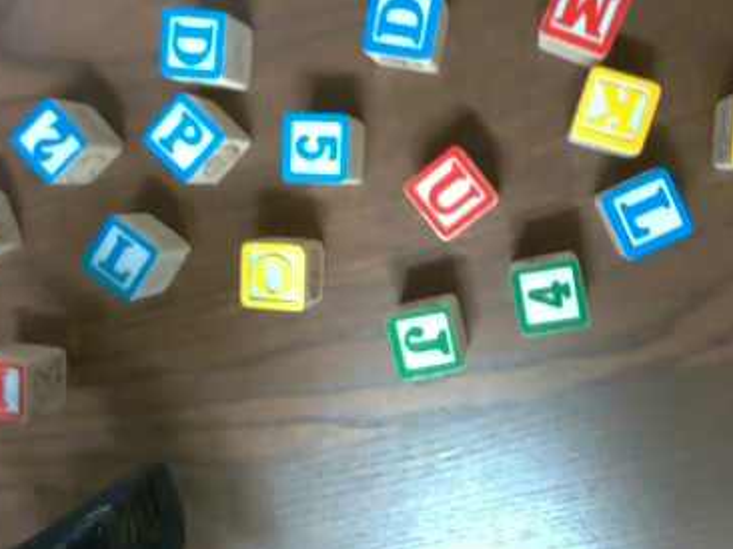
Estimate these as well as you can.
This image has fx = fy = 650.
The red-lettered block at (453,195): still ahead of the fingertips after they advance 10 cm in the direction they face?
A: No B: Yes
B: Yes
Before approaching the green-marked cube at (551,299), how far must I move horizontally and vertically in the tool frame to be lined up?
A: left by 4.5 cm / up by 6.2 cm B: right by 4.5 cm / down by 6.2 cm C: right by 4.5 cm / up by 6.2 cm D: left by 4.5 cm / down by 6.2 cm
B: right by 4.5 cm / down by 6.2 cm
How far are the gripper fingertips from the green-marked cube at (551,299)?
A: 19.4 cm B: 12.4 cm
A: 19.4 cm
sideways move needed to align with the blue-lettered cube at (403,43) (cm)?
Left by 1.9 cm.
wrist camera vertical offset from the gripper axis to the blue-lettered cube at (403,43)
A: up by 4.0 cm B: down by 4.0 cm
A: up by 4.0 cm
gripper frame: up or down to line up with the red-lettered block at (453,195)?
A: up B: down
B: down
